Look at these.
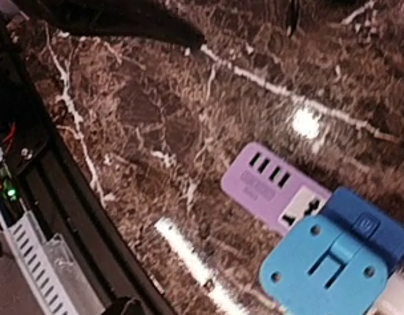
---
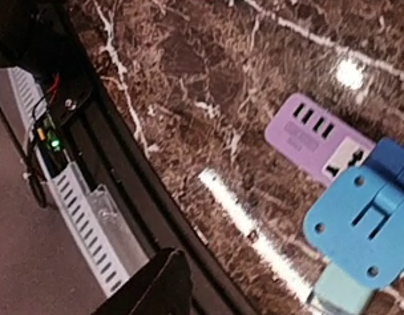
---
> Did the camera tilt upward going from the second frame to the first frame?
yes
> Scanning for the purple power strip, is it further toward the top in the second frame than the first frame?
yes
